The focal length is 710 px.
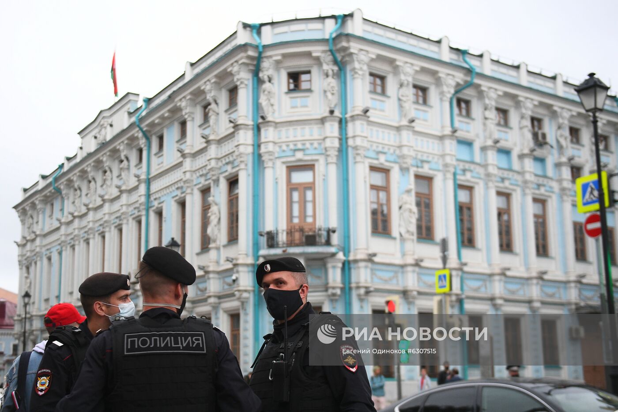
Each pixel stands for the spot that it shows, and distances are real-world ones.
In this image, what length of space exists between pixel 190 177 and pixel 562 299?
14.9 metres

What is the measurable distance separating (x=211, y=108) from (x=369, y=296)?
895 cm

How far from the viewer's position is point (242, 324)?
2280 centimetres

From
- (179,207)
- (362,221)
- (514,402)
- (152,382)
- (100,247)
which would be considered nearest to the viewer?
(152,382)

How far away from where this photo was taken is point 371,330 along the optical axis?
6.59 meters

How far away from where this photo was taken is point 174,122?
28.9 meters

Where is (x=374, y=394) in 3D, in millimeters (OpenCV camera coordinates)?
(1666, 4833, 18281)

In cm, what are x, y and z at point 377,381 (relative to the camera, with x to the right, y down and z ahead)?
(177, 455, 1855)

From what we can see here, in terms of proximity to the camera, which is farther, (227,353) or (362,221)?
(362,221)

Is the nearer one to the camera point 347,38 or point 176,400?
point 176,400

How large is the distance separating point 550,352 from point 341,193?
409 inches

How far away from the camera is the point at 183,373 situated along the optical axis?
359 cm

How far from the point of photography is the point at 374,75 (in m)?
24.3

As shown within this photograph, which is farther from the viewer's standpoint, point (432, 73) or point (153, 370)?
point (432, 73)

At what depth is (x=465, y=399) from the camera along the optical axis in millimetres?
7938

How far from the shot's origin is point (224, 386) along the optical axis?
3.66 meters

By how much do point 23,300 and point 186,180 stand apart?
23.2 m

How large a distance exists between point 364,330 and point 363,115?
55.3 feet

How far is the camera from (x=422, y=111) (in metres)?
25.0

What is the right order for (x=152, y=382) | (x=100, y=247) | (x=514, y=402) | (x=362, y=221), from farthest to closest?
1. (x=100, y=247)
2. (x=362, y=221)
3. (x=514, y=402)
4. (x=152, y=382)

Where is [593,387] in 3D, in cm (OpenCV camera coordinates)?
(313, 199, 785)

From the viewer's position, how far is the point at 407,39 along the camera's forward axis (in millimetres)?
24953

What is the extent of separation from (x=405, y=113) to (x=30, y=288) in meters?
30.3
